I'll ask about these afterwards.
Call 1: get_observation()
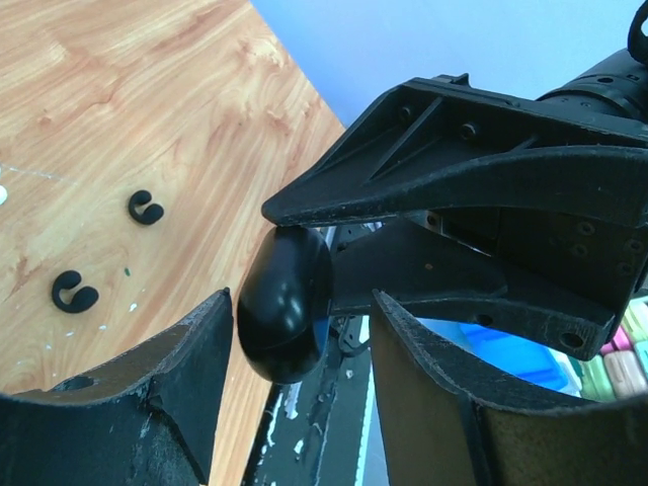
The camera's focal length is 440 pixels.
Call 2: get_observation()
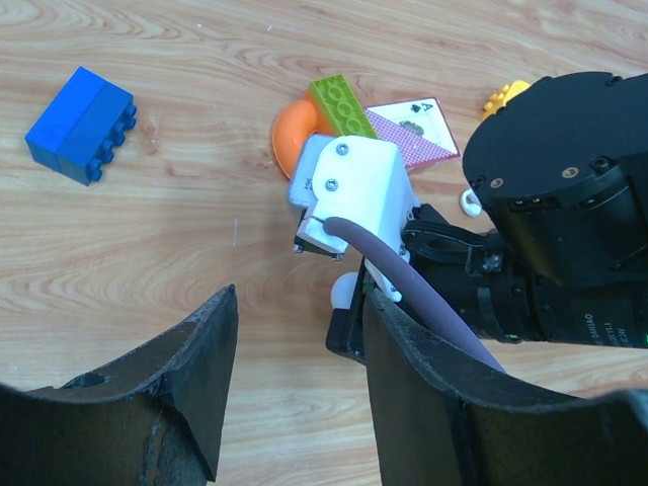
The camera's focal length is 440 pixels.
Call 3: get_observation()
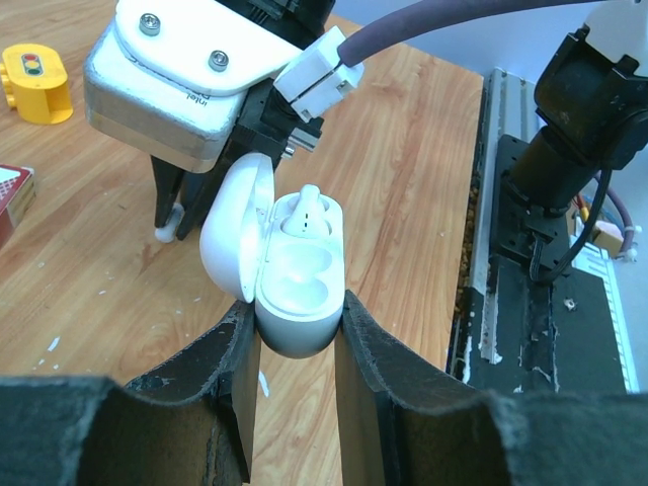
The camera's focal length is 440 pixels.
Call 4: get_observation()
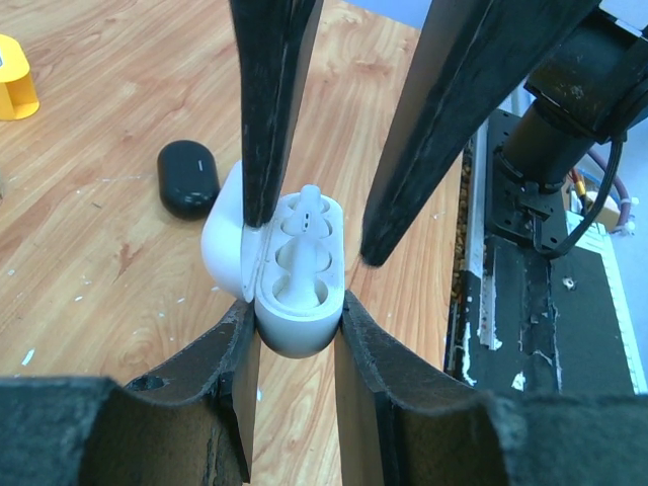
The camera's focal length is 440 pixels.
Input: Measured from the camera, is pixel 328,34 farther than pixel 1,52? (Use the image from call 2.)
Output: yep
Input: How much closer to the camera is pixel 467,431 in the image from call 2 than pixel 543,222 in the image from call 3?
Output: 0.341m
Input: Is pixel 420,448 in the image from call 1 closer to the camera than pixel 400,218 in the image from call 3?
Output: yep
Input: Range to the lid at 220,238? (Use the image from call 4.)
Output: 0.108m
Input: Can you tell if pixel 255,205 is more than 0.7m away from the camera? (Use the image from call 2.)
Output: nope
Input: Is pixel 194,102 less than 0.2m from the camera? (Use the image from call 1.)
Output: nope
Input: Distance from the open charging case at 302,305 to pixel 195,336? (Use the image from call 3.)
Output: 0.157m
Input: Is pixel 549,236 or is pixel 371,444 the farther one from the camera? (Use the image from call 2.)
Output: pixel 371,444
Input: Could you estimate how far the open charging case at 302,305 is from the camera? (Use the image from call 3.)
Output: 0.110m
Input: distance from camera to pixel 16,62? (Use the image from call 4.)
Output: 0.295m
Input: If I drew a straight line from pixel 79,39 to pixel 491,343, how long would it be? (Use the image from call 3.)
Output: 0.452m
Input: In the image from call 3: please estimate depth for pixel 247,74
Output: 0.124m
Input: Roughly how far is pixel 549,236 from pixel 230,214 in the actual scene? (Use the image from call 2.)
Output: 0.236m
